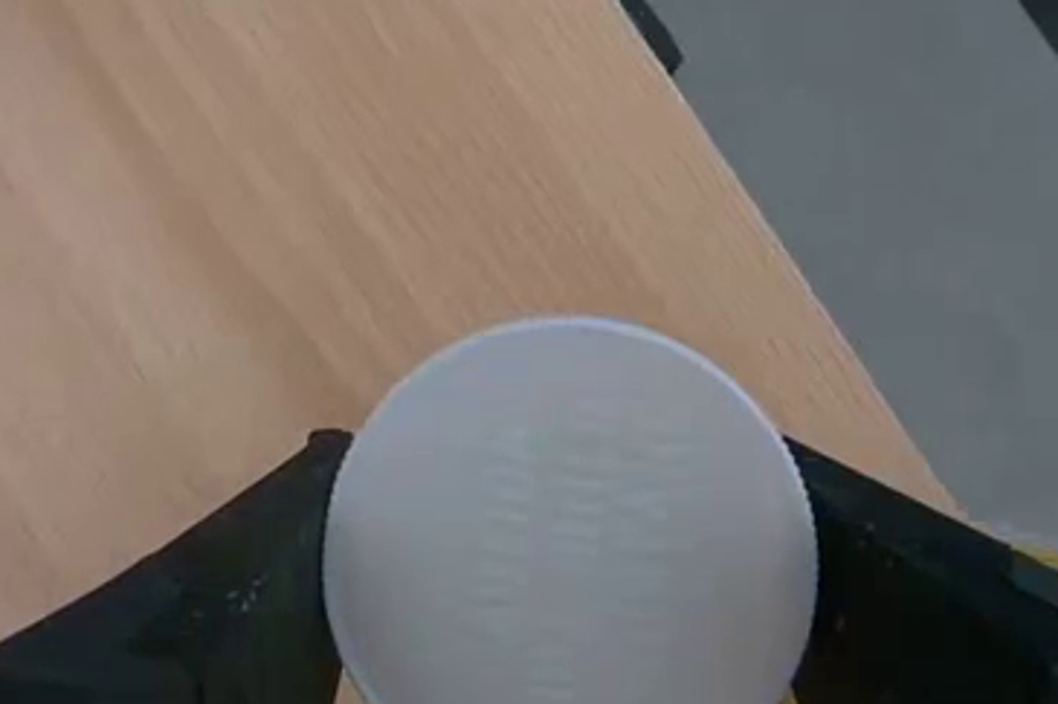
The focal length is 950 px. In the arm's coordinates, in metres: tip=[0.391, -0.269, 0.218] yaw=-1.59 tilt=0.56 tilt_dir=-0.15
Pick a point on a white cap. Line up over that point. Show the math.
White cap: pixel (575, 534)
Where the gripper would land: (567, 464)
Error right in the picture ≈ -0.003 m
Error up in the picture ≈ -0.007 m
Picture right, in the arm's axes = (cos(yaw), sin(yaw)) = (cos(-1.59), sin(-1.59)) = (-0.019, -1.000)
Picture up, in the arm's axes = (-sin(yaw), cos(yaw)) = (1.000, -0.019)
Move = error right * picture right + error up * picture up = -0.003 * (-0.019, -1.000) + (-0.007) * (1.000, -0.019) = (-0.007, 0.003) m
New position = tip + move = (0.391, -0.269) + (-0.007, 0.003) = (0.384, -0.266) m
Length of the move = sqrt((-0.007)^2 + 0.003^2) = 0.008 m
Lined up before the move (within 0.02 m)? 0.008 < 0.02, so yes
